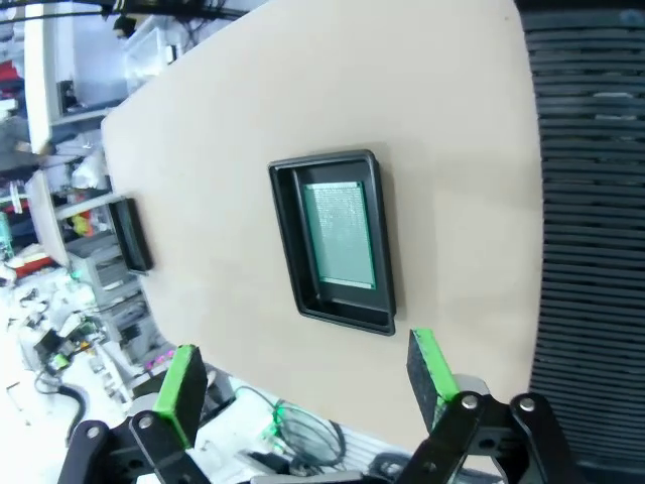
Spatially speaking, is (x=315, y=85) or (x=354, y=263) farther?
(x=354, y=263)

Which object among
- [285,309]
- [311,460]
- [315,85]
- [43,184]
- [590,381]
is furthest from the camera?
[43,184]

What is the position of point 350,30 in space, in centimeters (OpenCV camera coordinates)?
(2.5, -21.1, 30.7)

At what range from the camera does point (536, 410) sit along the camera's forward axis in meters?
0.09

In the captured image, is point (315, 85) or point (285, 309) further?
point (285, 309)

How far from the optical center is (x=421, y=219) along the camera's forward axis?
13.20 inches

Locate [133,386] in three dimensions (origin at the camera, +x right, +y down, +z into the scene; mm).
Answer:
(-1357, 973, 2235)

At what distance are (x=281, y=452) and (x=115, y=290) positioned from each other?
6.214 ft

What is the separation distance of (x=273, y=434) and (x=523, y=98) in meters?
0.96

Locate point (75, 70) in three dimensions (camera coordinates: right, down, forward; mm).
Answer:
(-2635, -1904, 2888)

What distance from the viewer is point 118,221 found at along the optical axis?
0.80 m

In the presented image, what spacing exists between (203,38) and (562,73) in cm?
181.7

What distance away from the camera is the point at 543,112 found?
0.22 meters

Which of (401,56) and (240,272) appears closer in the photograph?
(401,56)

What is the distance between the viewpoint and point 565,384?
0.883 ft

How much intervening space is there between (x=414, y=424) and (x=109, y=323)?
233.7cm

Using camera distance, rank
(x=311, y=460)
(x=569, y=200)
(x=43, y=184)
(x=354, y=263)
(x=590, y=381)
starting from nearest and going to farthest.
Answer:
(x=569, y=200)
(x=590, y=381)
(x=354, y=263)
(x=311, y=460)
(x=43, y=184)

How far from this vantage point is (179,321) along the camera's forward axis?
0.79 metres

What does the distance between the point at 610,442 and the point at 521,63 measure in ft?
1.18

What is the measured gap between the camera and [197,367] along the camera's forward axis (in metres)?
0.12

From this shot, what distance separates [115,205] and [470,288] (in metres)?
0.81

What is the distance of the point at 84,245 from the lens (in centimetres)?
241.1

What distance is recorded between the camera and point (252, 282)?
0.54 m
